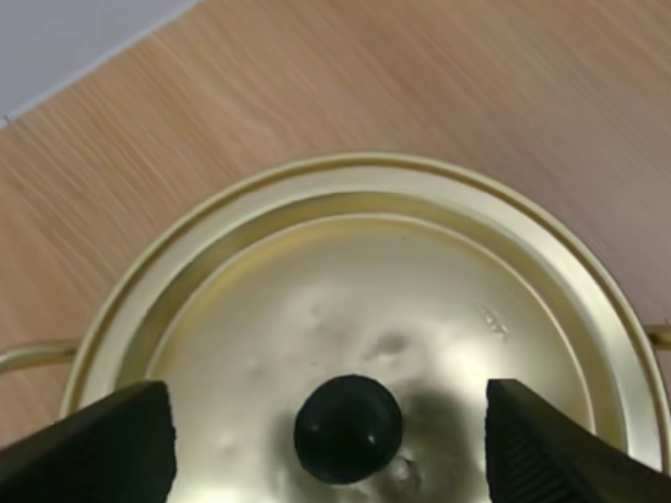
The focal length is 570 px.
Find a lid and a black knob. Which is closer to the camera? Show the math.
Lid: pixel (402, 273), depth ≈ 15.4 cm
Black knob: pixel (364, 418), depth ≈ 13.1 cm
Depths: 13.1 < 15.4
Closer to the camera: black knob
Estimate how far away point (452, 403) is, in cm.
14.3
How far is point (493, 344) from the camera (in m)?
0.149
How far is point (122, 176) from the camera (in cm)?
23.5
